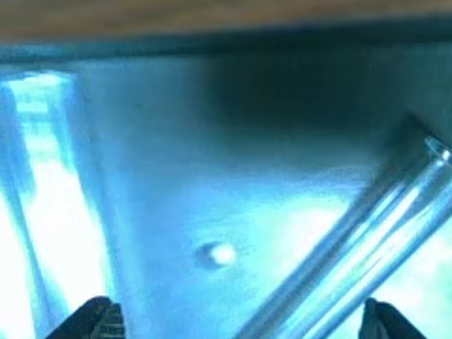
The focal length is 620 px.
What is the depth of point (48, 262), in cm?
19.0
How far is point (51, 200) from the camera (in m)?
0.18
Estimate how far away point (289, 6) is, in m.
0.15
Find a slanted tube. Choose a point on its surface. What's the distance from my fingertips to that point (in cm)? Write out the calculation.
Where the fingertips would meet: at (240, 336), depth: about 9.9 cm
Slanted tube: at (339, 270), depth: about 16.8 cm
Forward = object depth - fingertip depth = 16.8 - 9.9 = 6.9 cm
Right of the fingertips: about 2.7 cm
Down from the fingertips: about 0.3 cm
Distance = sqrt(forward^2 + right^2 + down^2) = sqrt(6.9^2 + 2.7^2 + 0.3^2) = 7.4 cm
